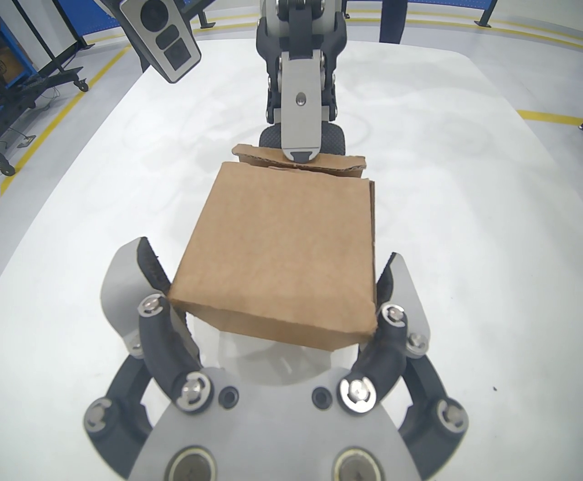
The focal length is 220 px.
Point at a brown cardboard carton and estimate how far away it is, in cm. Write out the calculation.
Pixel: (282, 245)
Opposite edges: (188, 242), (374, 268)
Size in pixels = sqrt((374 - 188)**2 + (268 - 242)**2) = 188 px
Physical size ~ 8.1 cm
Depth = focal length * physical size / size in pixels = 220 * 8.1 / 188 = 9.5 cm
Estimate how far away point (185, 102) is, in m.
0.30
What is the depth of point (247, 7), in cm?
212.0
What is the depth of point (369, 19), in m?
2.04
